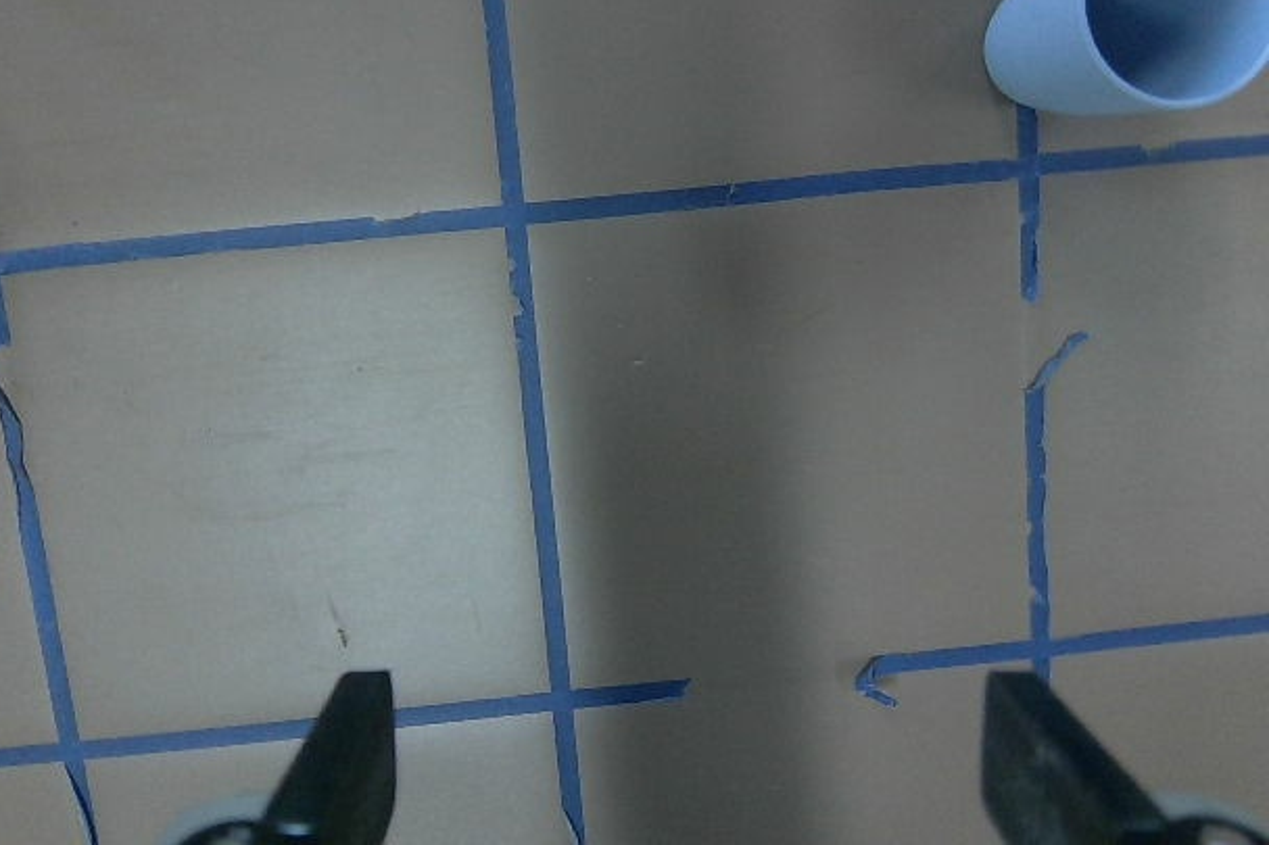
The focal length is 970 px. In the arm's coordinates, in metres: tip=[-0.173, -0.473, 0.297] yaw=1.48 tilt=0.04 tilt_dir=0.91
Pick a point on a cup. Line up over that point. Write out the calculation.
Cup: pixel (1128, 21)
Going straight down, the gripper lands at: (612, 388)
Gap right in the image: about 0.223 m
Gap up in the image: about 0.163 m
Image right, in the arm's axes = (cos(yaw), sin(yaw)) = (cos(1.48), sin(1.48)) = (0.091, 0.996)
Image up, in the arm's axes = (-sin(yaw), cos(yaw)) = (-0.996, 0.091)
Move = gap right * image right + gap up * image up = 0.223 * (0.091, 0.996) + 0.163 * (-0.996, 0.091) = (-0.142, 0.237) m
Goal = tip + move = (-0.173, -0.473) + (-0.142, 0.237) = (-0.315, -0.236) m
Distance to move = sqrt((-0.142)^2 + 0.237^2) = 0.276 m
Lined up before the move (within 0.02 m)? 0.276 >= 0.02, so no
